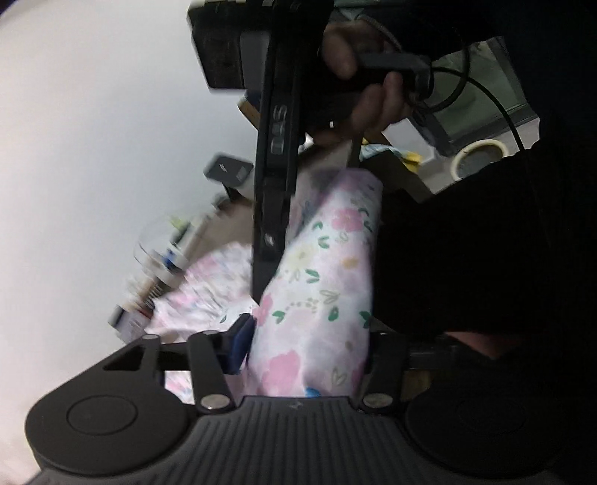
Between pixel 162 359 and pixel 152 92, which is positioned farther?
pixel 152 92

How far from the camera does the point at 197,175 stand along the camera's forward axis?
1030 millimetres

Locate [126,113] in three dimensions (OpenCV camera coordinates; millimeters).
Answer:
(-699, -560, 869)

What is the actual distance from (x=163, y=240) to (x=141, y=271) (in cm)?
13.9

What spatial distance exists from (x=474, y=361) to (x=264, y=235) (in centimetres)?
12.5

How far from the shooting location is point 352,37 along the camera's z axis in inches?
7.08

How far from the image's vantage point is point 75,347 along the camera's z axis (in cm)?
60.3

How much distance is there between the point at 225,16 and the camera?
0.120 metres

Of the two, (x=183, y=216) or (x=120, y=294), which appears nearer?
(x=120, y=294)

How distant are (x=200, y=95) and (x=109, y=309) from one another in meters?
1.014

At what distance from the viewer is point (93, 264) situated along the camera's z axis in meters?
0.712

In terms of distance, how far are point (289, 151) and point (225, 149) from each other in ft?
3.703

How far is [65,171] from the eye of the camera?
0.687 metres

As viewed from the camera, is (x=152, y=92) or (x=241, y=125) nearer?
(x=152, y=92)

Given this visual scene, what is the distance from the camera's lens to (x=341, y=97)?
0.177 m

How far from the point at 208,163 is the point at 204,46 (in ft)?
3.304

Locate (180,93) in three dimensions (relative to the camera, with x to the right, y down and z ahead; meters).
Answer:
(-0.548, -0.725, 1.048)

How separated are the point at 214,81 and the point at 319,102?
0.273 ft

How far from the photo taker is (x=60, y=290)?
61.7 cm

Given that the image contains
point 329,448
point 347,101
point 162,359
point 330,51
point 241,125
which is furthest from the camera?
point 241,125

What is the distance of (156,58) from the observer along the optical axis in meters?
0.921

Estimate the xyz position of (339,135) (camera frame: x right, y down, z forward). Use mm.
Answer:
(30, -88, 196)

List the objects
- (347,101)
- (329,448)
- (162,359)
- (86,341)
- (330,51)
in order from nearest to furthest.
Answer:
(329,448)
(162,359)
(330,51)
(347,101)
(86,341)
